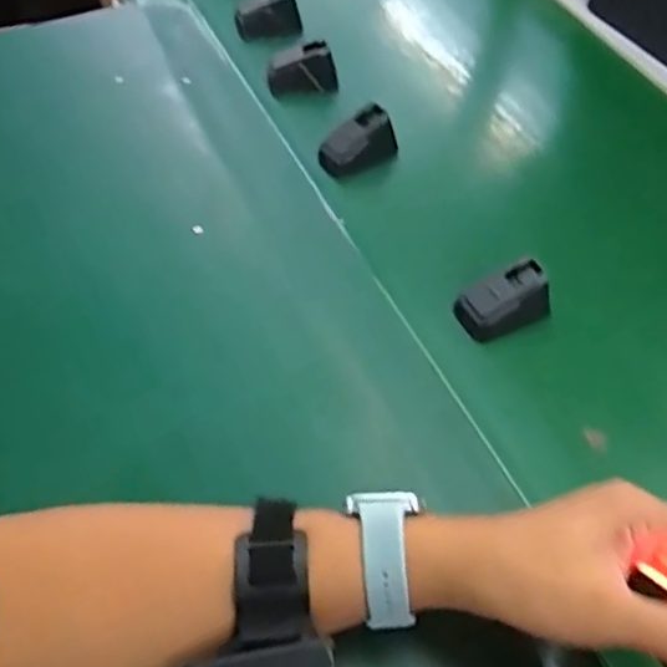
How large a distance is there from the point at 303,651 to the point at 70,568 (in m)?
0.12

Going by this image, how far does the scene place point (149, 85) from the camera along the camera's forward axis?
685 millimetres

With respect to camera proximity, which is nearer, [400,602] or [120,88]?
[400,602]

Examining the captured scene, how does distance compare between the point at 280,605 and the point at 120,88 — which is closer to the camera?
the point at 280,605

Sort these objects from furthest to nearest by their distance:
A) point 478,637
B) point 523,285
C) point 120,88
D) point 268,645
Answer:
point 120,88
point 523,285
point 478,637
point 268,645

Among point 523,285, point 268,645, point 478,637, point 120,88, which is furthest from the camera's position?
point 120,88

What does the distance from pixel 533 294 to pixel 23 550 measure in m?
0.36

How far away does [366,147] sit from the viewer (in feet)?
2.03

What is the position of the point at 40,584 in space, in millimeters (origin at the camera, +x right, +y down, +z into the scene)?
(-144, 123, 360)

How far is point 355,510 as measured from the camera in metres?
0.36

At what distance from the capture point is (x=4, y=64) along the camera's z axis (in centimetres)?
70.6

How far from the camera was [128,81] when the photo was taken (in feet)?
2.26

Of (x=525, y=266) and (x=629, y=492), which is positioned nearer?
(x=629, y=492)

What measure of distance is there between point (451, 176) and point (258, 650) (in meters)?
0.81

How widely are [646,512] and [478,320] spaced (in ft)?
0.71

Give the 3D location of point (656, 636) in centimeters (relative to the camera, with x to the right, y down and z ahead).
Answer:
(13.8, 12.9, 30.5)

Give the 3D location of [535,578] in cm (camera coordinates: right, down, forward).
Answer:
(9.3, 11.3, 33.2)

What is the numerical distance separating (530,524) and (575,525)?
2.1 centimetres

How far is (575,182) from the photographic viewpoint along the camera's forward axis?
78.7 cm

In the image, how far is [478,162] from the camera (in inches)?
40.32

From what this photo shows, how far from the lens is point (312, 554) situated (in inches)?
13.90

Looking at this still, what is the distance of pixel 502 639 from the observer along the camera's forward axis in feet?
1.38
